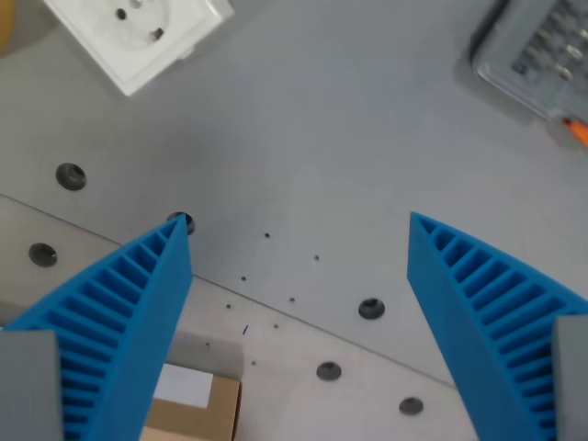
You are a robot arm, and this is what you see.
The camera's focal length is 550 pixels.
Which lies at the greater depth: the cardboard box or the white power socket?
the cardboard box

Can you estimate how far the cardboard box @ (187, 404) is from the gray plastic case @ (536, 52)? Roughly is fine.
30 centimetres

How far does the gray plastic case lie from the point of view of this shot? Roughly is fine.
29 centimetres

